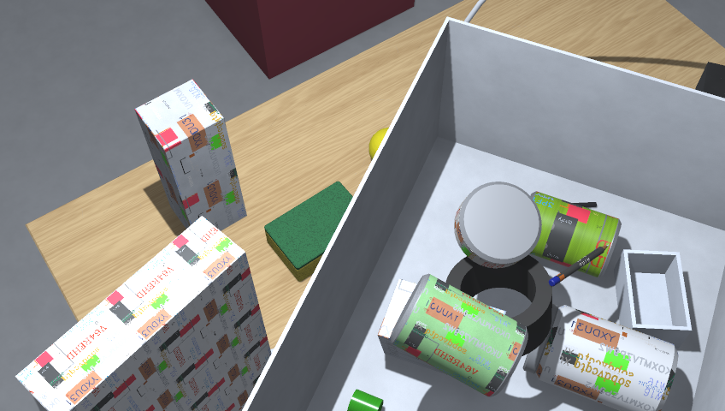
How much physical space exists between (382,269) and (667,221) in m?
0.365

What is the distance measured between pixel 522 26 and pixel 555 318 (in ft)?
1.704

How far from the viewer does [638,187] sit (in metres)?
1.071

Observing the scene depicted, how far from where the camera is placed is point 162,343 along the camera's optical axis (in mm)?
687

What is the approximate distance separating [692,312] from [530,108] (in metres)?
0.308

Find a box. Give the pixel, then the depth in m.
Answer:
[193, 156], 0.943 m

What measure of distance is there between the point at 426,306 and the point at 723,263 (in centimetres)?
47.5

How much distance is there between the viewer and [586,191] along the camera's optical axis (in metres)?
1.105

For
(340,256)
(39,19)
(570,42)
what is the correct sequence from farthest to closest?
(39,19) > (570,42) > (340,256)

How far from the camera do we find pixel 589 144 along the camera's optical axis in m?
1.045

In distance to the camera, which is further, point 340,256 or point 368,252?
point 368,252

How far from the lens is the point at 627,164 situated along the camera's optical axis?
41.21 inches

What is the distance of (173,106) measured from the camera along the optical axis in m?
0.937

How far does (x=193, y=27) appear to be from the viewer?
2319 millimetres

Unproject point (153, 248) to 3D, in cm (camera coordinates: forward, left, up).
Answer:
(107.1, 26.1, -5.4)

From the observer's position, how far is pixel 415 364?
38.59 inches

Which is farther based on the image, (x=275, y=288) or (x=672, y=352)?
(x=275, y=288)

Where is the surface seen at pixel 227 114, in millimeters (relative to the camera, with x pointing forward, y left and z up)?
(2156, 339, 229)
